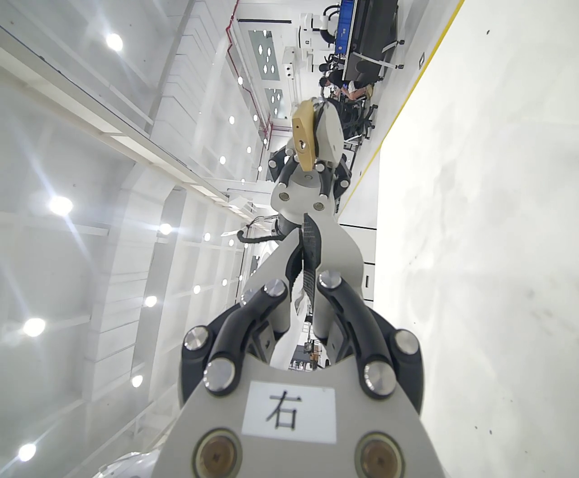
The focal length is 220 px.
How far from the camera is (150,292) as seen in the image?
457.1cm

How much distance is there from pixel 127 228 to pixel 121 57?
2.890m

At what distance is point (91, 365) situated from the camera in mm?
3372

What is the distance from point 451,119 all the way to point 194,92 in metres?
5.609

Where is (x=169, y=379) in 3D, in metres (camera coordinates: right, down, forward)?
(-3.067, 3.954, 5.316)

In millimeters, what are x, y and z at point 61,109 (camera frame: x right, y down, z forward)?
(-2567, -1306, 2219)

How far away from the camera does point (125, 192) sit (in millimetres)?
3815

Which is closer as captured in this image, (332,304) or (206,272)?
(332,304)

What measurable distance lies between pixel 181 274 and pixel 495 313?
592.6 centimetres

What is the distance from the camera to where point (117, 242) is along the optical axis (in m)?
3.596

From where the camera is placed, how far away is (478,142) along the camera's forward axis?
0.833 ft

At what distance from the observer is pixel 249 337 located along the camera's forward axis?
0.077 m

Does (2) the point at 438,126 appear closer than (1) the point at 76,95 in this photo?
Yes

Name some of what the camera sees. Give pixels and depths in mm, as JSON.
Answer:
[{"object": "keyhole", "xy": [302, 146], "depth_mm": 208}]

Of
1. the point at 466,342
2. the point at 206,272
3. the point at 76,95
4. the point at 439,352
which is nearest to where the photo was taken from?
the point at 466,342

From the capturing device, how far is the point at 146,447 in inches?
173.79

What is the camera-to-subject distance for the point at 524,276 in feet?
0.586

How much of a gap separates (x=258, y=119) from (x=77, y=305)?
275.04 inches
